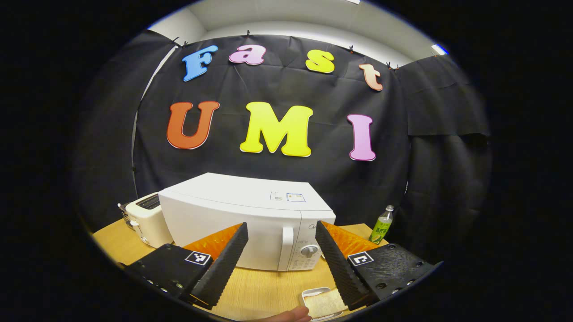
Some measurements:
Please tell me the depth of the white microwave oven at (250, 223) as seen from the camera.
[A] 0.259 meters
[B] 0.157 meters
A
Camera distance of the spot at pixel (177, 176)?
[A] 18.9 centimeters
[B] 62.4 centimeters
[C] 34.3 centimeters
B
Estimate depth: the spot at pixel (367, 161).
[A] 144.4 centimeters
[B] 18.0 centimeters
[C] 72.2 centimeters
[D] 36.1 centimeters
C
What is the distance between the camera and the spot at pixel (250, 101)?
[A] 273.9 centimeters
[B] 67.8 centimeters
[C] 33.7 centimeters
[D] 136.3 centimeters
B
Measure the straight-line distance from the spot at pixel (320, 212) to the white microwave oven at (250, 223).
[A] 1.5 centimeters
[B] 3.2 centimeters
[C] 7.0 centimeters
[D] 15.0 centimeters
D
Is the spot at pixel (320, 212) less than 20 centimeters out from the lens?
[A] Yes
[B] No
B
